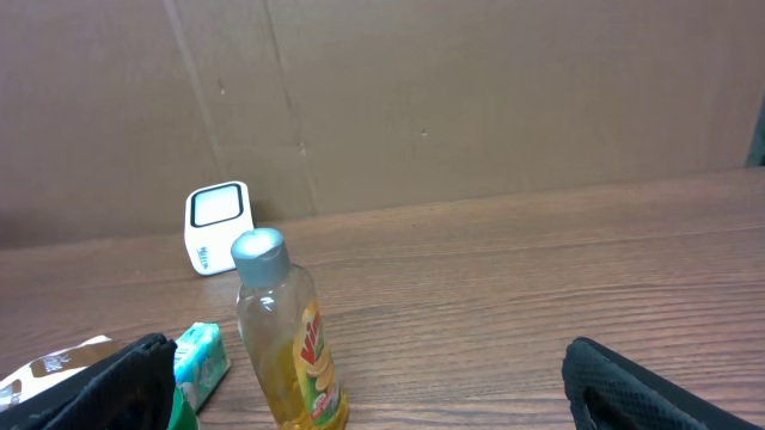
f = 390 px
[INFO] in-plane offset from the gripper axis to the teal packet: left 15.0 cm / down 17.6 cm
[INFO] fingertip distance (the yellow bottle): 14.9 cm
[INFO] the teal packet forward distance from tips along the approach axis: 16.6 cm
